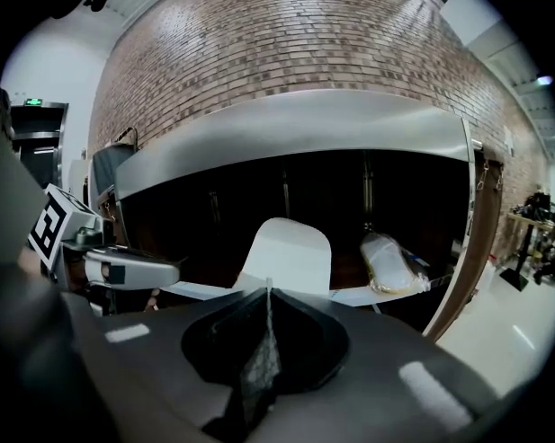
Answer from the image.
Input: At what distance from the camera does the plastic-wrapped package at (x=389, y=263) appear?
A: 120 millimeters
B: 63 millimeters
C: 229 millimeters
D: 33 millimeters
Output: C: 229 millimeters
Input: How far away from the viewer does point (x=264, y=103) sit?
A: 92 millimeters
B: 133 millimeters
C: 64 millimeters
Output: B: 133 millimeters
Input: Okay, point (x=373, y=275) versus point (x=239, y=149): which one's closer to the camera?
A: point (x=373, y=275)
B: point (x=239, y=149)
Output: B: point (x=239, y=149)
